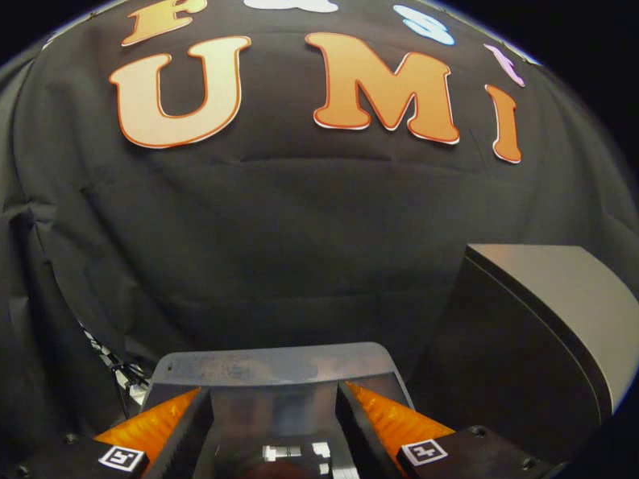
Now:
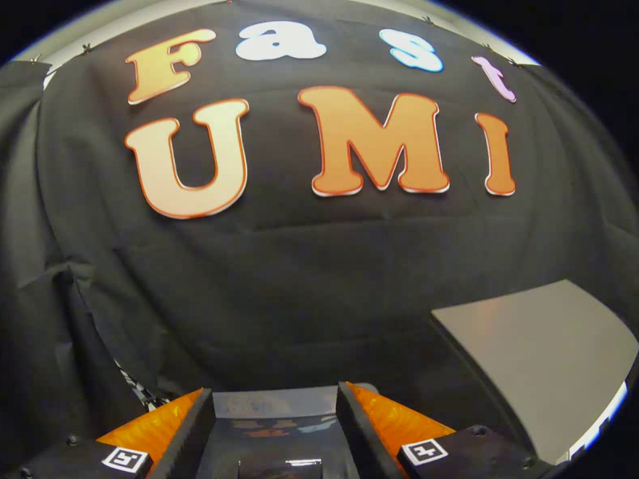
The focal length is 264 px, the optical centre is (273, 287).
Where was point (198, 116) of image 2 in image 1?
[194, 50]
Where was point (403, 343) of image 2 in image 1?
[399, 304]
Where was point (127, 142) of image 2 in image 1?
[112, 78]
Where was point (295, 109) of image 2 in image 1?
[301, 48]
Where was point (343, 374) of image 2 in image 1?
[335, 335]
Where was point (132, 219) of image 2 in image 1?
[105, 155]
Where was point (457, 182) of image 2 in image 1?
[466, 139]
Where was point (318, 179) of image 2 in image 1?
[321, 111]
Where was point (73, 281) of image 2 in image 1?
[33, 224]
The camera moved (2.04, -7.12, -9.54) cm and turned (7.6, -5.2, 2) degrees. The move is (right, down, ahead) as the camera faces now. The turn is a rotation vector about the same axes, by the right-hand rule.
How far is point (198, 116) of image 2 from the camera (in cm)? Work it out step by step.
Same point in image 1: (194, 50)
Lens distortion: too large to triangulate
Depth by eye: about 48.3 cm
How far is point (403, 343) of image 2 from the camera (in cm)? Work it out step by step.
Same point in image 1: (399, 304)
Lens distortion: too large to triangulate
Depth by eye: about 75.0 cm
